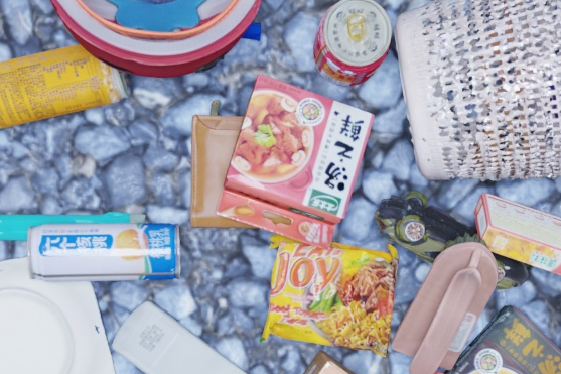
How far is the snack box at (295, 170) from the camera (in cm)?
84.1
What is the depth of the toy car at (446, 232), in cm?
87.7
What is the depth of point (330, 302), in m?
0.860
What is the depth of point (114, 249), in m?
0.824
